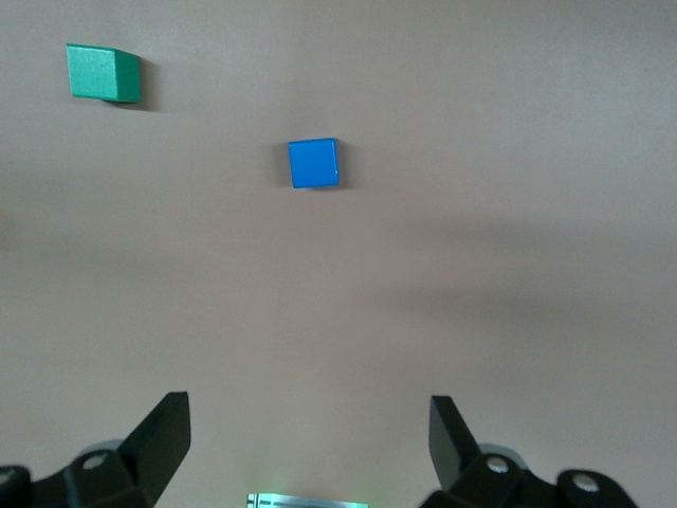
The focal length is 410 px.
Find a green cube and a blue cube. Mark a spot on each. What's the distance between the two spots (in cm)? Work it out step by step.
Green cube: at (103, 71), depth ~ 40.9 cm
Blue cube: at (314, 163), depth ~ 44.0 cm
Offset in the image plane ~ 22.9 cm
Depth offset = 44.0 - 40.9 = 3.1 cm
Straight-line distance = sqrt(offset in the image plane**2 + depth offset**2) = sqrt(22.9**2 + 3.1**2) = 23.1 cm
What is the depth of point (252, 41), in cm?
44.4
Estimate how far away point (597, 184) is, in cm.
48.8
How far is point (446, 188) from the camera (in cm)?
49.2
